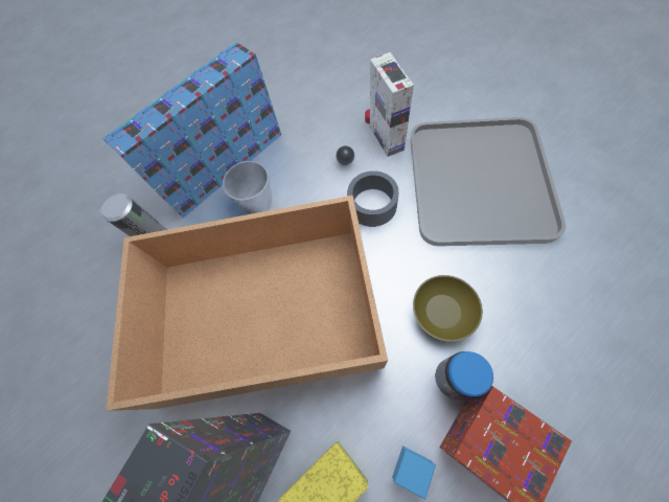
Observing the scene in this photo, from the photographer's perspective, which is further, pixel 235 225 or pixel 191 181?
pixel 191 181

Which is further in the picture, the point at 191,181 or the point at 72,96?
the point at 72,96

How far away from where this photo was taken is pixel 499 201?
2.160 feet

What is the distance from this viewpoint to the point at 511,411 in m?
0.434

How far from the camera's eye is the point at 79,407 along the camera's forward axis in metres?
0.577

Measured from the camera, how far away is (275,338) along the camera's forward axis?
1.940 ft

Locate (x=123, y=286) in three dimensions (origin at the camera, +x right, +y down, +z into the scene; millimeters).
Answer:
(-323, 54, 527)

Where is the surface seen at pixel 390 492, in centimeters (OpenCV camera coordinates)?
(8.0, 34.5, 49.1)

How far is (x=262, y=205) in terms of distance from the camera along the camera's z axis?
2.191ft

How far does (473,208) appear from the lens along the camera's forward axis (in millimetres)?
657

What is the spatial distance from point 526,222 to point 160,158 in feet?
2.171

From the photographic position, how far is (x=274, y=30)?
92.8 centimetres

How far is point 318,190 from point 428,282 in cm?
29.1

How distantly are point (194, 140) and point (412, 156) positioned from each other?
423mm

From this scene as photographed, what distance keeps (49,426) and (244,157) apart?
0.587 metres

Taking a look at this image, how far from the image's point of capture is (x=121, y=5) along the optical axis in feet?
3.413

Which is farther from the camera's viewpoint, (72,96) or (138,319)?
(72,96)
